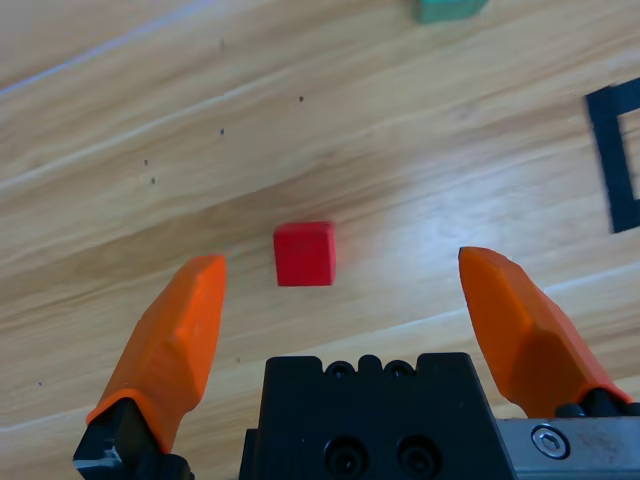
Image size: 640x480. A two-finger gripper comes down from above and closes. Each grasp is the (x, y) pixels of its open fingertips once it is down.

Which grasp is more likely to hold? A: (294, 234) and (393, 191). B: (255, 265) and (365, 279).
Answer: B

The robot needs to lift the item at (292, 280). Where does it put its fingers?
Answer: [[269, 252], [348, 248]]

